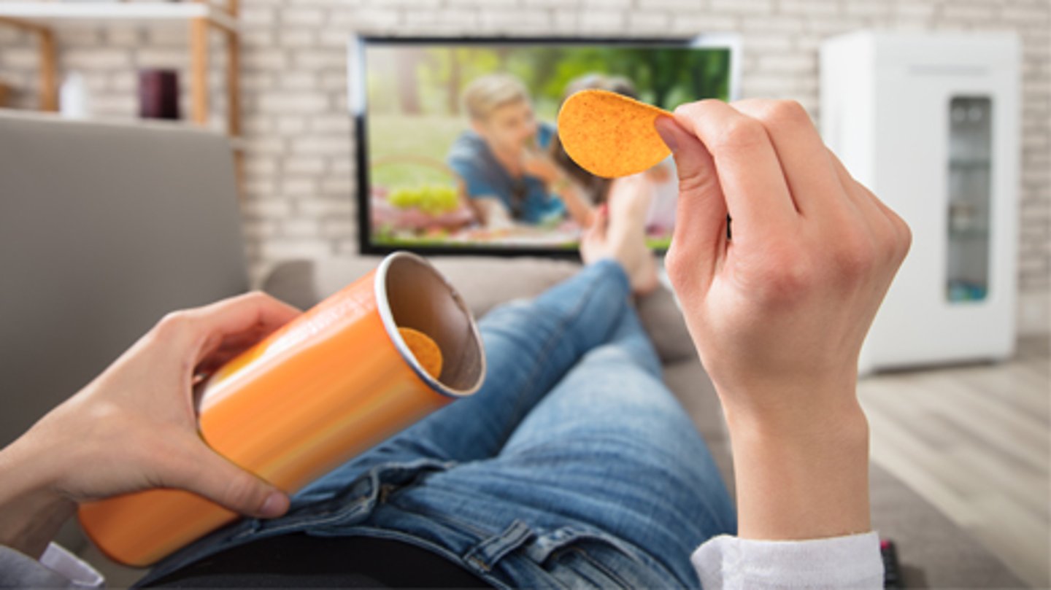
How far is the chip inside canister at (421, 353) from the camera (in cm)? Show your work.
Opposite edges: (401, 327), (437, 379)
Physical size ≈ 4.6 cm
Apparent size = √((437 - 401)² + (379 - 327)²) = 63 px
Focal length ≈ 790 px
Distance from the camera = focal length · physical size / apparent size = 790 · 4.6 / 63 = 57.7 cm
